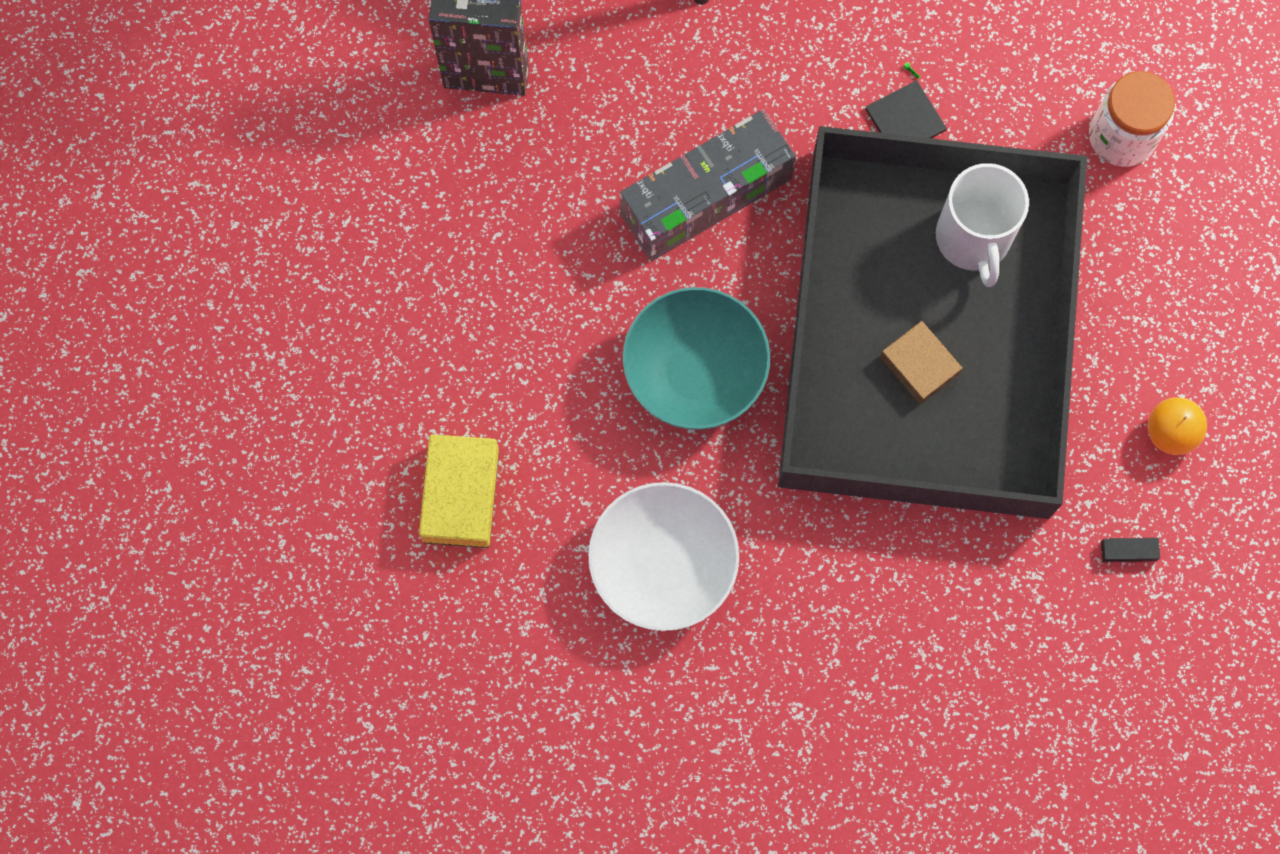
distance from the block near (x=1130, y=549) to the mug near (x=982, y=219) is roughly 1.3 feet
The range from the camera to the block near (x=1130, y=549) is 7.4 feet.
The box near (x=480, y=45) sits 7.5 feet from the camera.
